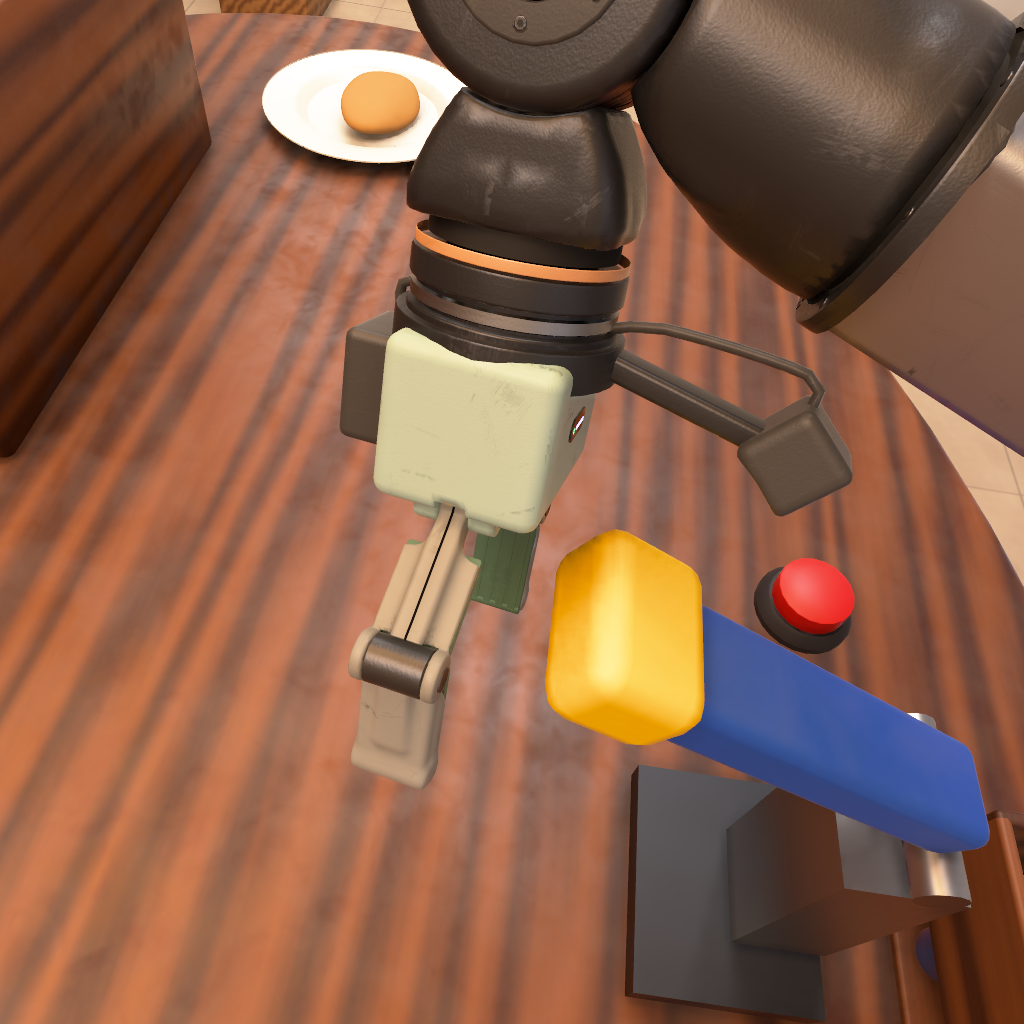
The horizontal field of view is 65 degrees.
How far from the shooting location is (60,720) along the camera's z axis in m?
0.53

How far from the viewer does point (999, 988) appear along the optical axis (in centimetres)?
39.9

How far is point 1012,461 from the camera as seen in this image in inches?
74.49

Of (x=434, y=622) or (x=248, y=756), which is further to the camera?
(x=248, y=756)

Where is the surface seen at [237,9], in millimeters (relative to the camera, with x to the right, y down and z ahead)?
(-910, -1666, 2678)

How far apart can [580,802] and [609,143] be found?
44.2 centimetres

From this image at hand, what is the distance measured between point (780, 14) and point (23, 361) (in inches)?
25.36

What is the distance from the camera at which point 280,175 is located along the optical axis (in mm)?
903

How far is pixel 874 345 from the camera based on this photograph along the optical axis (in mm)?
205

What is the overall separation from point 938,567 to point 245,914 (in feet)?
1.92

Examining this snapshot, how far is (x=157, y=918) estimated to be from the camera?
46.9 centimetres

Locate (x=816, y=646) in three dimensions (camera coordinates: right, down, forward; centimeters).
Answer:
(20.6, 9.1, 54.5)

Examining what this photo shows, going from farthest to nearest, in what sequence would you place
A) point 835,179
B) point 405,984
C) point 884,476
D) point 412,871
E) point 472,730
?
point 884,476 > point 472,730 > point 412,871 > point 405,984 > point 835,179

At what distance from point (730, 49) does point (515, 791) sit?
1.514 ft

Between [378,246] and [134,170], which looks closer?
[134,170]

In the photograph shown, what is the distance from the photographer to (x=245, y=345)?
745 millimetres

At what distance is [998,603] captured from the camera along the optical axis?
0.66 meters

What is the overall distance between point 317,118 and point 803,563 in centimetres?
78.6

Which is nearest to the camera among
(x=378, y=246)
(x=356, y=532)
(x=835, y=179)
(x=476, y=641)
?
(x=835, y=179)

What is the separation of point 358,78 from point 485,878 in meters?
0.90

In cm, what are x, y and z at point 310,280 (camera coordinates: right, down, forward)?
(-20.1, -23.1, 80.6)

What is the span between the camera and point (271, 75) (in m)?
1.03

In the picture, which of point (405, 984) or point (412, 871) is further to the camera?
point (412, 871)
